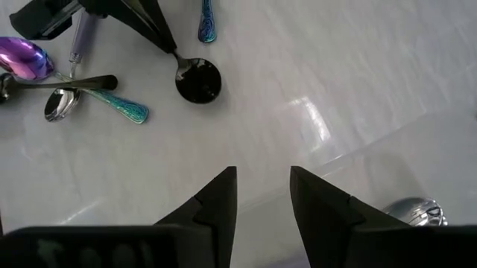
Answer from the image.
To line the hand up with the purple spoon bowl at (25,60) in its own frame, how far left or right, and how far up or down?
You'd move 252 mm to the left and 39 mm up.
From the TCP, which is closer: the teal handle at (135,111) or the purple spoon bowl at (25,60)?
I'd say the teal handle.
